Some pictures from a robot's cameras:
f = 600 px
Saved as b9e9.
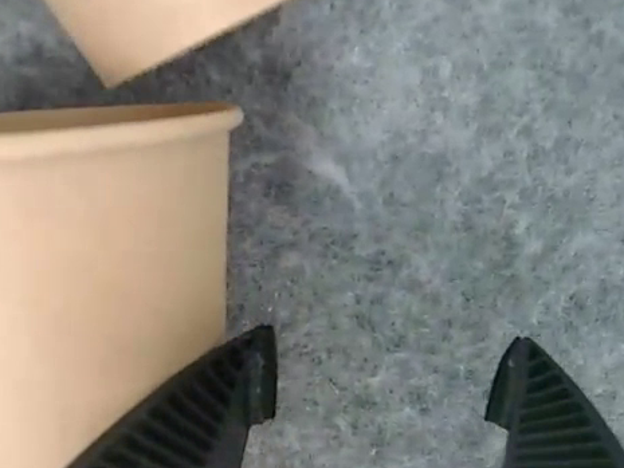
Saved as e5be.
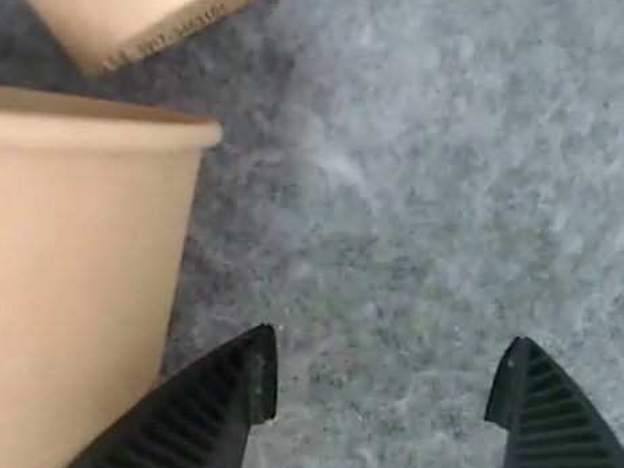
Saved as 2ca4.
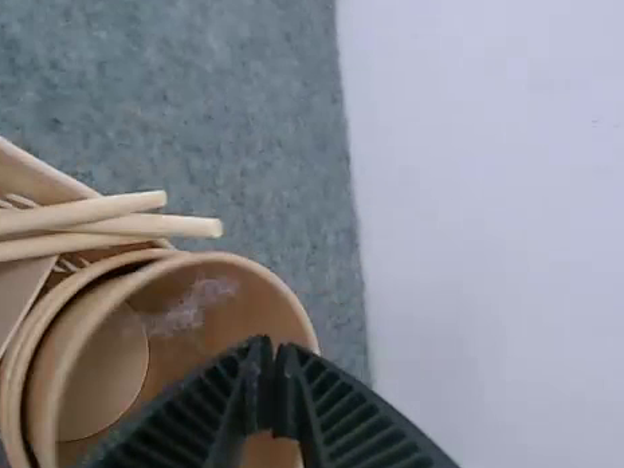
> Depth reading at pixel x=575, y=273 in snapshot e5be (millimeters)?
144
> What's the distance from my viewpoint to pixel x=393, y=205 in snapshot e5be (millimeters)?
136
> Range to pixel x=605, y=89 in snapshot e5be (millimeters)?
140
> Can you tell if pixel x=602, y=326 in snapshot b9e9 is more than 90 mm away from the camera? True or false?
True.
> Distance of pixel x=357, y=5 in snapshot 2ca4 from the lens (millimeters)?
472
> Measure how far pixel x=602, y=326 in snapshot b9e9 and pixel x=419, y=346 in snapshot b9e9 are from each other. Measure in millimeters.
53
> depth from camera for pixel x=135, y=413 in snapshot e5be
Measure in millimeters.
97
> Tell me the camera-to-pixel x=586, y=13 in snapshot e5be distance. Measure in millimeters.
137
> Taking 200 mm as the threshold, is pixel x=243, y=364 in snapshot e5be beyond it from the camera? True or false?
False.
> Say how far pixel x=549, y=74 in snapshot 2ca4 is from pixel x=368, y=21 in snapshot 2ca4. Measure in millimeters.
154
